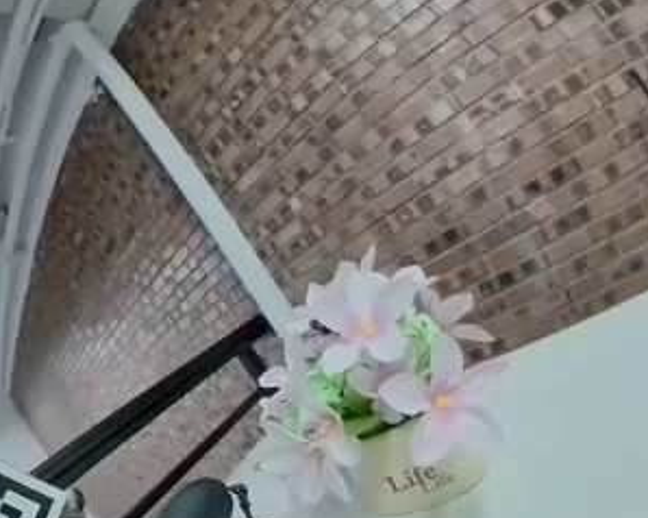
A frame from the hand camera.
Q: At what distance from the camera does the pot located at (425, 475) appear?
a: 0.04 meters
b: 0.12 meters
c: 0.21 meters
d: 0.07 meters
A: c
Q: Can you tell how far the surface at (327, 453) is from the camera?
a: 0.69 meters
b: 0.35 meters
c: 0.09 meters
d: 0.18 meters
A: d
Q: between the surface at (101, 414) and the surface at (218, 64) which is further from camera
a: the surface at (101, 414)
b: the surface at (218, 64)
A: a
Q: Estimate depth: the surface at (135, 475).
a: 1.25 meters
b: 0.74 meters
c: 2.11 meters
d: 3.57 meters
A: c
Q: In terms of distance to the camera, which is greater: the surface at (5, 122) or the surface at (466, 360)?
a: the surface at (466, 360)
b: the surface at (5, 122)
A: b
Q: Tell me if the surface at (388, 355) is nearer to the camera than 0.3 meters.
a: No
b: Yes
A: b
